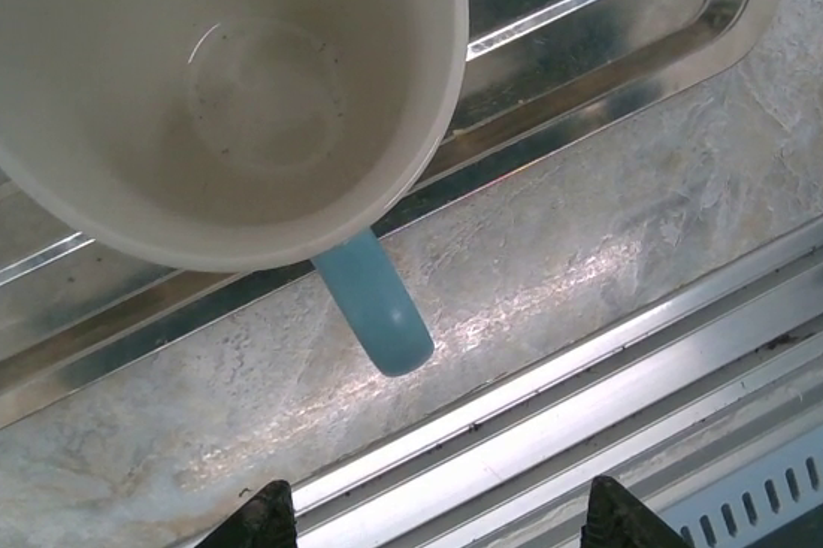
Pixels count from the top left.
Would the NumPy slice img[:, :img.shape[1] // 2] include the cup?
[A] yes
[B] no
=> [A] yes
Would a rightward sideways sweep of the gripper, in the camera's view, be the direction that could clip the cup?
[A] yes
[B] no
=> [B] no
